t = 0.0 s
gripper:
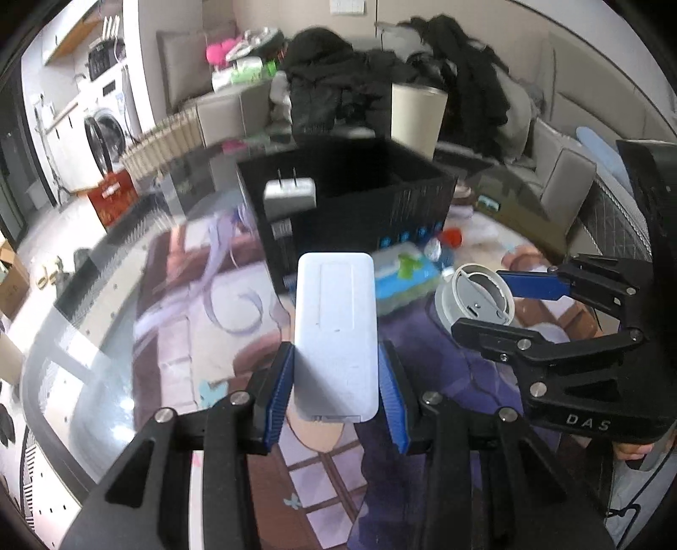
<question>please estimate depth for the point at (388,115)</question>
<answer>It's roughly 26.6 inches from the lens.</answer>
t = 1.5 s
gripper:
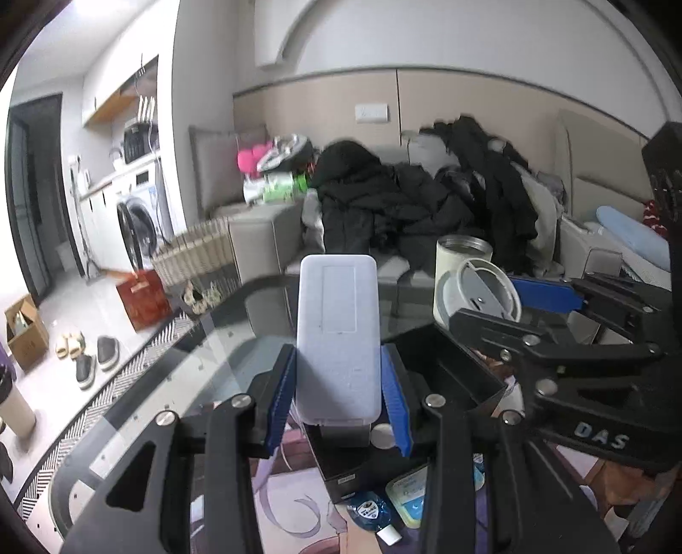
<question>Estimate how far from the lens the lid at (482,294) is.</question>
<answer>Roughly 4.8 inches from the viewpoint.</answer>
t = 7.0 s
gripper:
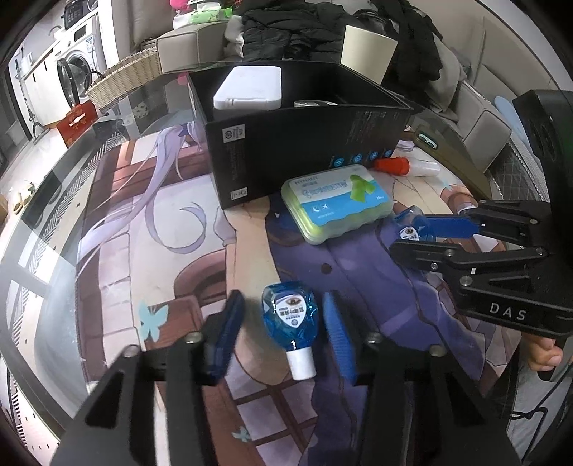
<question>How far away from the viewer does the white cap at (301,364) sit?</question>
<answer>Around 4.0 inches.</answer>
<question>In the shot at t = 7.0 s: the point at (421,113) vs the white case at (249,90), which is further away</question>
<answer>The point at (421,113) is further.</answer>
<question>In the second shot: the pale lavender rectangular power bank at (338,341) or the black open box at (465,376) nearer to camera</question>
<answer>The nearer one is the pale lavender rectangular power bank.</answer>
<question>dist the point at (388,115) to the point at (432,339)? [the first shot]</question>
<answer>Close to 29.6 inches.</answer>
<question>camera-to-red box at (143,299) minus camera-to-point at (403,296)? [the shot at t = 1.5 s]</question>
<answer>22.6 inches more distance.</answer>
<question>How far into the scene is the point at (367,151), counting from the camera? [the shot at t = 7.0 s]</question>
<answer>Roughly 6.8 inches.</answer>
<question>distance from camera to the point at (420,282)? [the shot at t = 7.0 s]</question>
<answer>Depth: 5.7 inches.</answer>
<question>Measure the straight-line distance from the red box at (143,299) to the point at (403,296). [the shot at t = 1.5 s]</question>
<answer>approx 50.2 inches</answer>
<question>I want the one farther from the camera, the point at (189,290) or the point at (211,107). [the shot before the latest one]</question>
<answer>The point at (211,107) is further away.</answer>
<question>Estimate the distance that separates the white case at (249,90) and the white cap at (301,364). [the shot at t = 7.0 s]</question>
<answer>My estimate is 6.2 inches.</answer>
